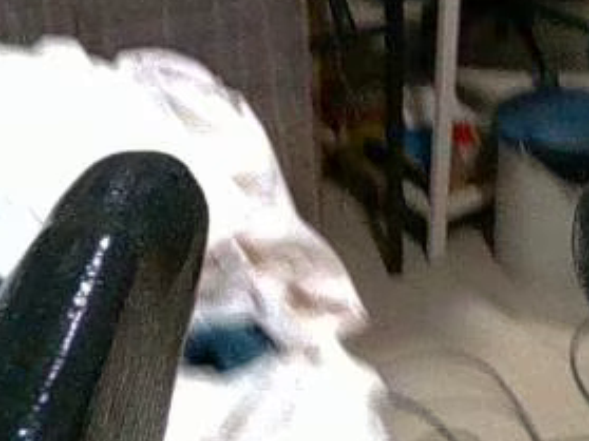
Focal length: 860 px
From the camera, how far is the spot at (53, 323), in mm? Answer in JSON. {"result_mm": 68}
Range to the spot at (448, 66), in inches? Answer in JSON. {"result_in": 51.1}
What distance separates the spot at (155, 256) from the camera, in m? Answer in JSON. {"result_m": 0.083}
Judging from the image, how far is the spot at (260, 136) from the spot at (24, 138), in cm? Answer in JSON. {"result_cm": 12.0}
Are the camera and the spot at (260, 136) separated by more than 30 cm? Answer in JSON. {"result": true}
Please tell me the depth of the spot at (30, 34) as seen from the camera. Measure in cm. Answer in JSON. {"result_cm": 64.9}
